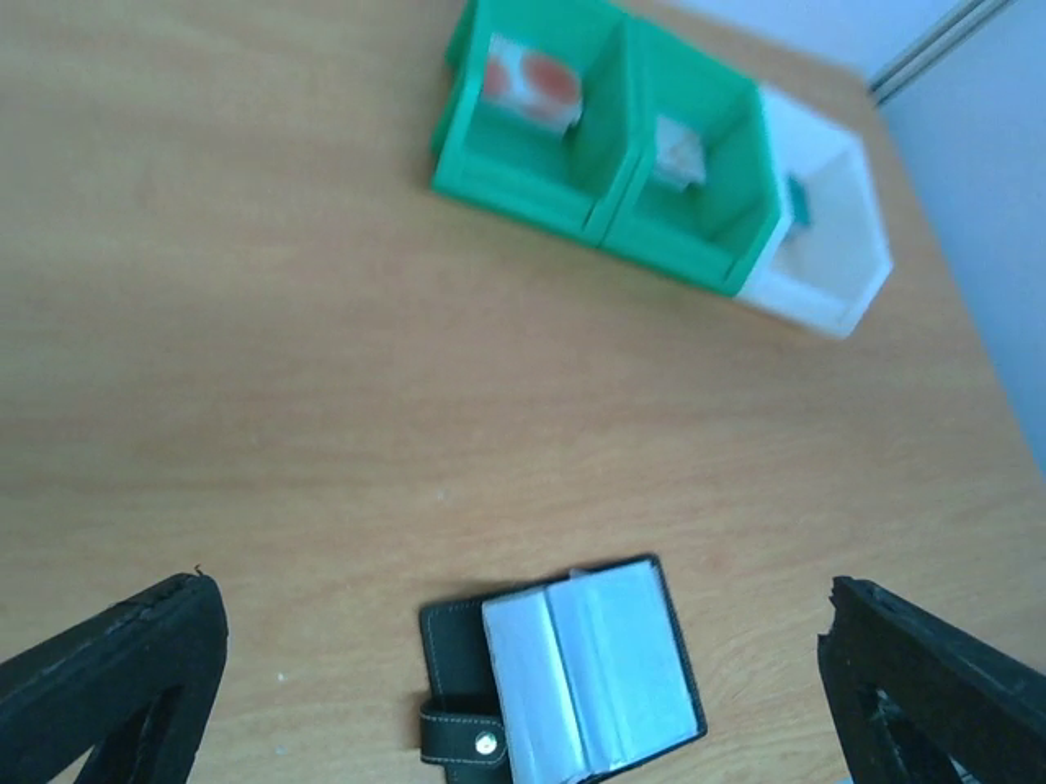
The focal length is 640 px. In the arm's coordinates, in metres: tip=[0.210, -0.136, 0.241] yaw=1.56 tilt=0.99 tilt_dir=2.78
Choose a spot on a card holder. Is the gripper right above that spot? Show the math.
Card holder: at (463, 730)
Spot straight below the gripper: (278, 665)
Gap right in the picture ≈ 0.081 m
Gap up in the picture ≈ -0.025 m
Picture right, in the arm's axes = (cos(yaw), sin(yaw)) = (cos(1.56), sin(1.56)) = (0.011, 1.000)
Picture up, in the arm's axes = (-sin(yaw), cos(yaw)) = (-1.000, 0.011)
Move = gap right * picture right + gap up * picture up = 0.081 * (0.011, 1.000) + (-0.025) * (-1.000, 0.011) = (0.026, 0.081) m
Target = tip + move = (0.210, -0.136) + (0.026, 0.081) = (0.236, -0.055) m
Distance to move = sqrt(0.026^2 + 0.081^2) = 0.085 m
Lined up (within 0.02 m)? 0.085 >= 0.02, so no
